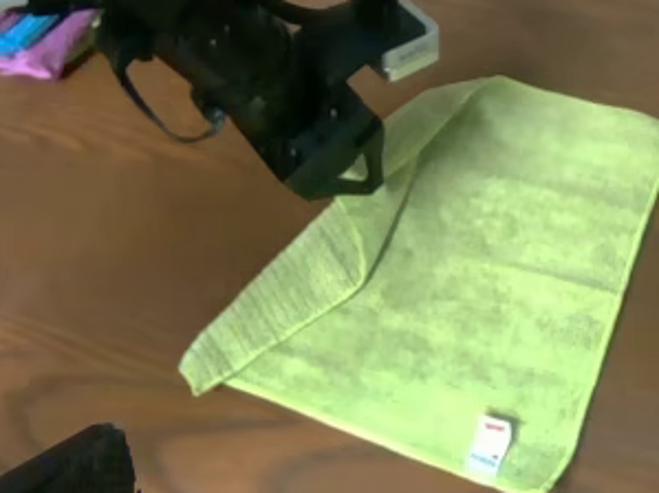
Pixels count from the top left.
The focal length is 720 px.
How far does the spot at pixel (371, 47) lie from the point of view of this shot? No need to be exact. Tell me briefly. The spot at pixel (371, 47) sits about 40 cm away.
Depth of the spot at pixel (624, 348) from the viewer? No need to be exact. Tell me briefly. I'd say 43 cm.
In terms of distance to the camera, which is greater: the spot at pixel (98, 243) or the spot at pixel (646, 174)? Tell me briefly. The spot at pixel (98, 243) is the more distant one.
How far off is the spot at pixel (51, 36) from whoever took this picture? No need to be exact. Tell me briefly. The depth is 70 cm.
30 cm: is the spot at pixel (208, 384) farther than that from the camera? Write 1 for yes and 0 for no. 1
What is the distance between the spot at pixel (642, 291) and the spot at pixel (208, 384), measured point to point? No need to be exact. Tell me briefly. About 30 cm.
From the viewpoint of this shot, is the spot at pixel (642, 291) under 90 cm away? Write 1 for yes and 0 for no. 1
